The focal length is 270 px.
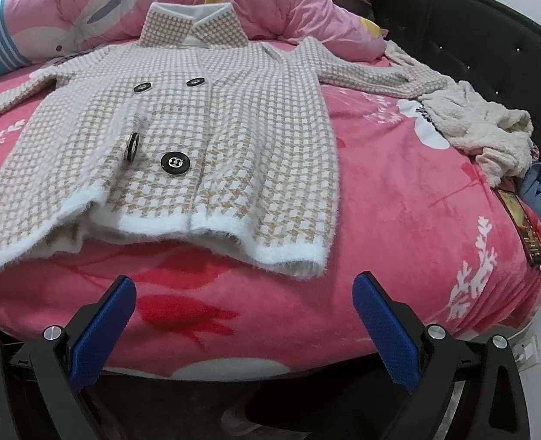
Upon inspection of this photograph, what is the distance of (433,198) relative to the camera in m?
0.291

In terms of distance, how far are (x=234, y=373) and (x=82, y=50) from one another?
0.856 meters

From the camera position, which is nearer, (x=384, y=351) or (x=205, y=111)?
(x=384, y=351)

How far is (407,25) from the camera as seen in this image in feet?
2.475

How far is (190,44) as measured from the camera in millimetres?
495

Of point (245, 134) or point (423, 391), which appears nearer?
point (423, 391)

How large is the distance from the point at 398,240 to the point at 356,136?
0.173 meters

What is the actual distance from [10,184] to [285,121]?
0.344m

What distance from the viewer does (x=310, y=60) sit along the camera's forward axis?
440mm

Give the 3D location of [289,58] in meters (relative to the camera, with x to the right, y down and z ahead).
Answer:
(0.047, -0.324, 0.473)

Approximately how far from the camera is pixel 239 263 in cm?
20.3

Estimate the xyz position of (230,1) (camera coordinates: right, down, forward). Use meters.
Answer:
(-0.085, -0.555, 0.513)

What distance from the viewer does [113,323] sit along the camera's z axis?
0.270 ft

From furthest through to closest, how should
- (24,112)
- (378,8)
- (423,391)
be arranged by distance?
(378,8), (24,112), (423,391)

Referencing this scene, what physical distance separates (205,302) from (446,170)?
38.0 centimetres

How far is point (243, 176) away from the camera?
21.4 centimetres

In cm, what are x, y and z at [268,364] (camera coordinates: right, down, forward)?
(0.1, 12.7, 21.1)

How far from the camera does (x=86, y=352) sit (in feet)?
0.199

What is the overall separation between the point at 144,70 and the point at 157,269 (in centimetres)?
38.4

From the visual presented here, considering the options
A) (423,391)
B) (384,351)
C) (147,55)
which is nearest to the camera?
(423,391)

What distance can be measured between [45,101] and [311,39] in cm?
54.1

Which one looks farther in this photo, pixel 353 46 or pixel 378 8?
pixel 378 8

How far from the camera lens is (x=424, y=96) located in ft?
1.618
